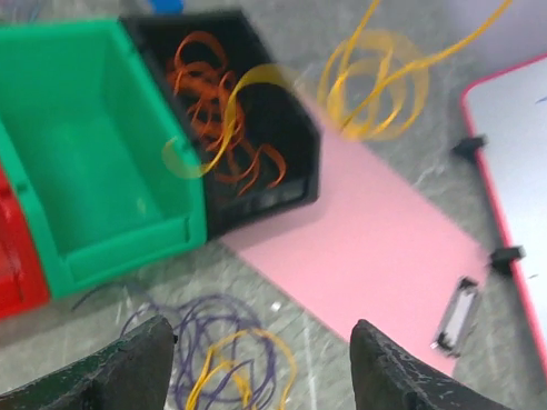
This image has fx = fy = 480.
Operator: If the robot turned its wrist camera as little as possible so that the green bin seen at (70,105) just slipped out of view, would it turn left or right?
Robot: right
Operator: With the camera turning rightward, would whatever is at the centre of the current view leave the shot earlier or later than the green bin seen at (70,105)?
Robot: later
